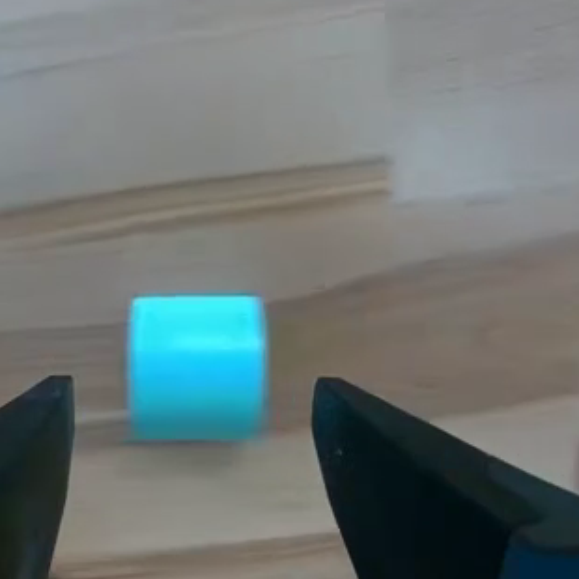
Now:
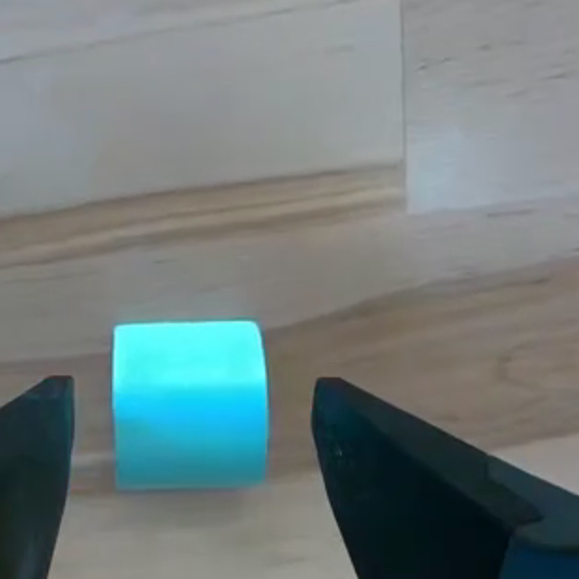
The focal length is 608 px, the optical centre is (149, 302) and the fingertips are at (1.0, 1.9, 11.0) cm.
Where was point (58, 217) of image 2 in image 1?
[90, 204]
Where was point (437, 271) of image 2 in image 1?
[421, 252]
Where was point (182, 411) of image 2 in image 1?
[190, 370]
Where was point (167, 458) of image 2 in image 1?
[175, 410]
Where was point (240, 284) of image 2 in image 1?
[245, 263]
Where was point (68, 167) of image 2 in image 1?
[98, 161]
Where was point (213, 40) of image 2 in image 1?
[225, 52]
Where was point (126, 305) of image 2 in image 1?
[146, 280]
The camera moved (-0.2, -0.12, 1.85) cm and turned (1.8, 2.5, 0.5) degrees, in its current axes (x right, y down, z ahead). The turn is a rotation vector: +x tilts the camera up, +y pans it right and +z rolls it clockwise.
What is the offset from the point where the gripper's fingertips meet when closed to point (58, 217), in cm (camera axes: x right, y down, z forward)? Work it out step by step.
In image 1: (90, 204)
Lens distortion: small
Without the rotation = (90, 204) rotated by (-1.8, -2.5, -0.5) degrees = (63, 224)
Disparity in y = 224 - 217 = 7 px, too small to triangulate
Estimated depth ≈ 11.9 cm
Right of the camera = (x - centre x) × depth / focal length = (58 - 149) × 11.9 / 608 = -1.8 cm
Down from the camera = (y - centre y) × depth / focal length = (217 - 302) × 11.9 / 608 = -1.7 cm
Offset = (right, down, depth) - fingertips = (-1.8, -1.7, 11.9) - (1.0, 1.9, 11.0) = (-2.8, -3.6, 0.9) cm
If I closed now, would that point be between the fingertips? no
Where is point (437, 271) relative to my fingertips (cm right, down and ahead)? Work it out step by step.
In image 1: (421, 252)
Lens distortion: small
Without the rotation = (421, 252) rotated by (-1.8, -2.5, -0.5) degrees = (389, 270)
Disparity in x = 389 - 437 = -48 px
Pixels from centre = 389 - 149 = 240 px
Depth = (focal length × move right - pixels from centre × move ahead) / disparity = (608 × (-0.2) - 240 × 1.85) / (-48) = (-121.6 - 444) / (-48) = -565.6 / (-48) = 11.8 cm
Right of the camera = (x - centre x) × depth / focal length = (437 - 149) × 11.8 / 608 = 5.6 cm
Down from the camera = (y - centre y) × depth / focal length = (271 - 302) × 11.8 / 608 = -0.6 cm
Offset = (right, down, depth) - fingertips = (5.6, -0.6, 11.8) - (1.0, 1.9, 11.0) = (4.6, -2.5, 0.8) cm
If I closed now, would that point be between the fingertips? no
